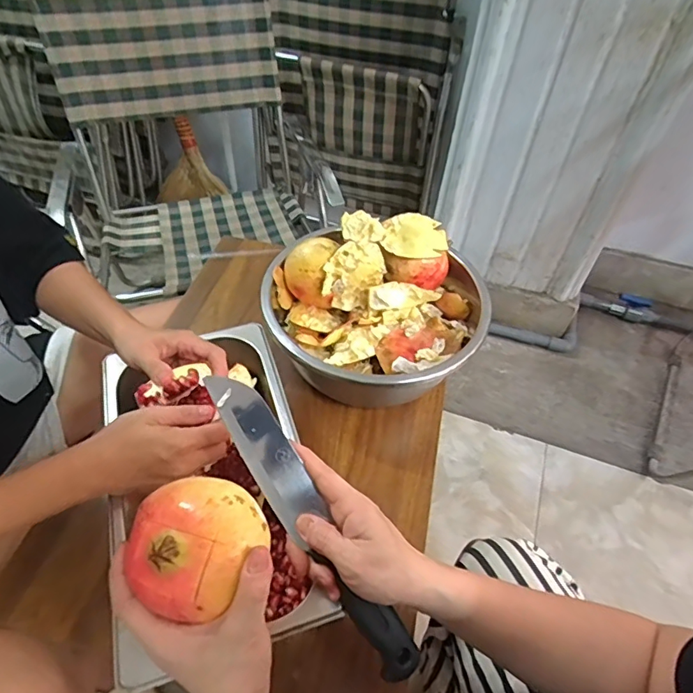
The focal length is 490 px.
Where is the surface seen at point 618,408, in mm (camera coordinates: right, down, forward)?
(644, 146, 1172)

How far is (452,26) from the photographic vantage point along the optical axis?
1.091 meters

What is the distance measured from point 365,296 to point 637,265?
1.054 m

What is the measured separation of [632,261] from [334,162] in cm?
84.2

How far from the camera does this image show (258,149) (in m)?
1.393

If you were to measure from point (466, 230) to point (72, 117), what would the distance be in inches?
35.28

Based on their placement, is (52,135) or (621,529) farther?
(52,135)

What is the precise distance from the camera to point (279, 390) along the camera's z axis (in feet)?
1.667

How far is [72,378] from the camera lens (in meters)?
0.692

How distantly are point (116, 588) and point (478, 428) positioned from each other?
0.930m

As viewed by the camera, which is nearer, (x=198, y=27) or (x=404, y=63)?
(x=198, y=27)

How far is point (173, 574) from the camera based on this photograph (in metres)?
0.299

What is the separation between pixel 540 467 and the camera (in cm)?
107.9

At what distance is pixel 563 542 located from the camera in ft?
3.209

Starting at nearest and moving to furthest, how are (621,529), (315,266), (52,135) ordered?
(315,266) → (621,529) → (52,135)

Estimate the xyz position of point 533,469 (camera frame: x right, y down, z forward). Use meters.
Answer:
(0.407, 0.269, 1.076)

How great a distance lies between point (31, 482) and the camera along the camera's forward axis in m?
0.397

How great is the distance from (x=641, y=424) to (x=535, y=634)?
3.160 ft

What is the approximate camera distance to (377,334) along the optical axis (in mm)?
578

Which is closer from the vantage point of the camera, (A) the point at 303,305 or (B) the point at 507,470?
(A) the point at 303,305

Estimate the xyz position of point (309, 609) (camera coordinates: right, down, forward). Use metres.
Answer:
(-0.029, 0.203, 0.381)

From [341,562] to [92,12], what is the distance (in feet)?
3.655

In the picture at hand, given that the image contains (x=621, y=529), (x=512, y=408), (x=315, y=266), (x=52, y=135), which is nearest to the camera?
(x=315, y=266)
